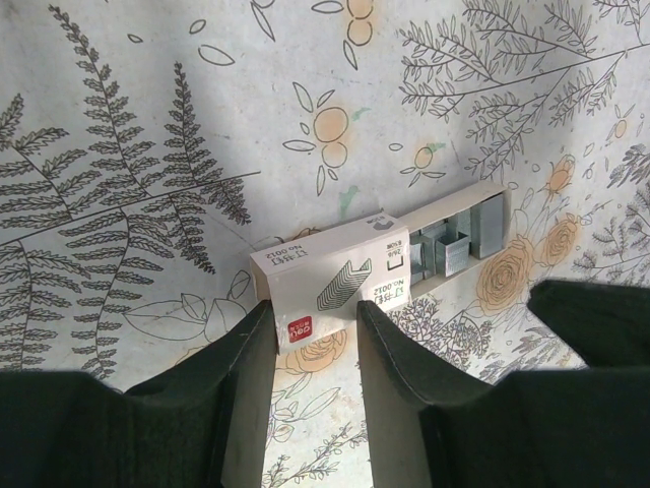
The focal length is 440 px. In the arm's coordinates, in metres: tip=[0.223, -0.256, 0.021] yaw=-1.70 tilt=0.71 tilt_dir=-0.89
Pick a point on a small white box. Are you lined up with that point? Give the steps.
Small white box: at (342, 266)
Spot straight below the gripper: (318, 303)
Offset right in the image ≈ 0.005 m
Offset up in the image ≈ 0.015 m
Image right, in the arm's axes = (cos(yaw), sin(yaw)) = (cos(-1.70), sin(-1.70)) = (-0.129, -0.992)
Image up, in the arm's axes = (-sin(yaw), cos(yaw)) = (0.992, -0.129)
Move = offset right × image right + offset up × image up = 0.005 × (-0.129, -0.992) + 0.015 × (0.992, -0.129) = (0.014, -0.007) m
New position = tip + move = (0.223, -0.256) + (0.014, -0.007) = (0.237, -0.263) m
Length of the move = √(0.014² + (-0.007)²) = 0.016 m
Lined up (within 0.02 m)? 0.016 < 0.02, so yes
